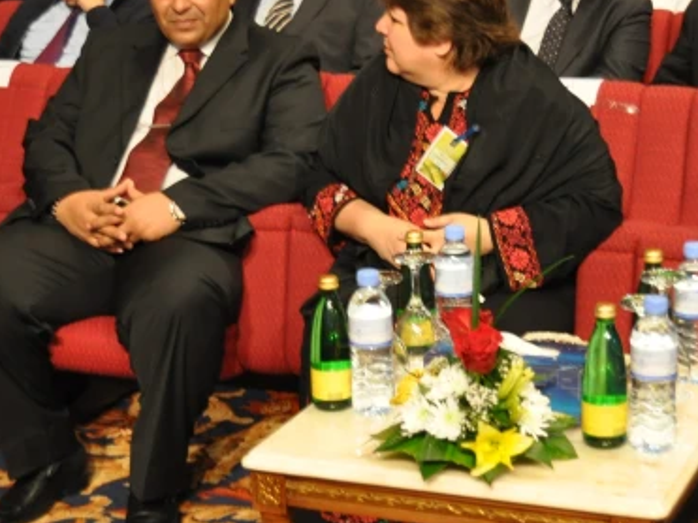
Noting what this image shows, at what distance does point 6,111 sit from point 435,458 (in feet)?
6.98

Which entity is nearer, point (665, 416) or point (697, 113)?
point (665, 416)

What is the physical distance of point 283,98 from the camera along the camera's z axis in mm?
3489

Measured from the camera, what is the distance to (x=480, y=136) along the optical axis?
9.82 feet

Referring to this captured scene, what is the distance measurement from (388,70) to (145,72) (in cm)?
76

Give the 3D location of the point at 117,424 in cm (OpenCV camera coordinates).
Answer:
(-58, 41, 379)

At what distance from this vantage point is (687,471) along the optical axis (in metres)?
2.06

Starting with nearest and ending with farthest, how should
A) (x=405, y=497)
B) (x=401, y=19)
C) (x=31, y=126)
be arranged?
1. (x=405, y=497)
2. (x=401, y=19)
3. (x=31, y=126)

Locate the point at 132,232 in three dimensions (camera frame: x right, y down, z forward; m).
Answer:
(-0.48, -0.07, 3.32)

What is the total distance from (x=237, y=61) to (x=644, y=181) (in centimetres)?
98

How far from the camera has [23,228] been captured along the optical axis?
135 inches

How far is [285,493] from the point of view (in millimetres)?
2173

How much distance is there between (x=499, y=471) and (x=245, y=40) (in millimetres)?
1767

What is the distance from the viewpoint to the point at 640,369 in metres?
2.15

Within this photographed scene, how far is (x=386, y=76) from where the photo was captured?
3124mm

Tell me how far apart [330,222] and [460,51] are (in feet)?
1.51

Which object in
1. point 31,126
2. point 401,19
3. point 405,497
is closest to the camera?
point 405,497

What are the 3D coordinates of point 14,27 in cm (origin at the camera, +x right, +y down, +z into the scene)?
(-106, -74, 473)

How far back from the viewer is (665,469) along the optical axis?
2.05m

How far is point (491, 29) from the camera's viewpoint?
2967 millimetres

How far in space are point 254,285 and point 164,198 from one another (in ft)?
0.91

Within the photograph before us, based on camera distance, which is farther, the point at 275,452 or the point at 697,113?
the point at 697,113

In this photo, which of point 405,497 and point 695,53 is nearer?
point 405,497
